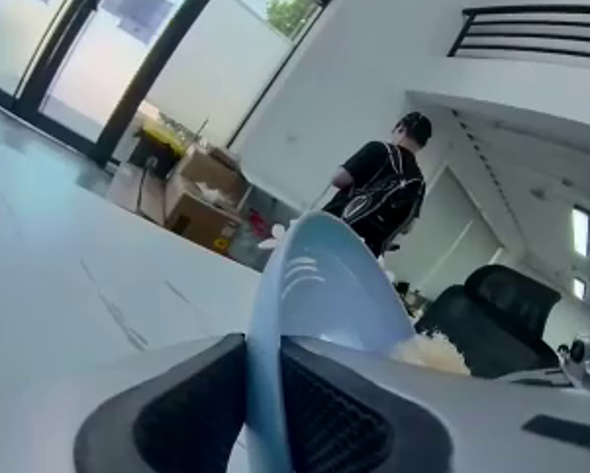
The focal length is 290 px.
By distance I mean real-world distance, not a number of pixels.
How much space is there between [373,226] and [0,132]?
270.4 cm

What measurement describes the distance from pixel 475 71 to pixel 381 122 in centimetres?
104.8

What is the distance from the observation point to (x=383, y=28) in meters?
2.45

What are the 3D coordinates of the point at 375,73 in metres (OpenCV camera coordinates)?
(0.835, -1.581, 2.642)

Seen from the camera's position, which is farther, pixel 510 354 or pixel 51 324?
pixel 510 354

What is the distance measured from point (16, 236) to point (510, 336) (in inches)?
46.01

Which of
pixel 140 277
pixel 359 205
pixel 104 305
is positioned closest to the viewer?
pixel 104 305

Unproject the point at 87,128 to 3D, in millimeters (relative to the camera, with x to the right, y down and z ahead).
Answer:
(-1811, -909, 2087)

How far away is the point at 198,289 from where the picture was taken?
1.416ft

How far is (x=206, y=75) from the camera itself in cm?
230.1

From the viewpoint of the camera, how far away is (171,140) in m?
2.15

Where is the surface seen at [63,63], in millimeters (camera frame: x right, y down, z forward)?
(-1906, -1396, 1741)

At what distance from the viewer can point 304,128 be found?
260.5 cm

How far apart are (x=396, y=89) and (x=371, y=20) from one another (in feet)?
2.46

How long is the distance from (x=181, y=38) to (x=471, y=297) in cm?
267.7

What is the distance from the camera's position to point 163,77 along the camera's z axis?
2.16m

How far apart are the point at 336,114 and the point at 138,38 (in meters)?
1.93

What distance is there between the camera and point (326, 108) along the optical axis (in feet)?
8.55

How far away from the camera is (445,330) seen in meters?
1.00

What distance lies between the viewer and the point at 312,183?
9.486 ft

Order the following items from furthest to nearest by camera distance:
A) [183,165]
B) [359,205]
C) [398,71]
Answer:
[398,71]
[183,165]
[359,205]

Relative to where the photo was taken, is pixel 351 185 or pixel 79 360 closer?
pixel 79 360

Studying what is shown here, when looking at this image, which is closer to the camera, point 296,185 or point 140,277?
point 140,277
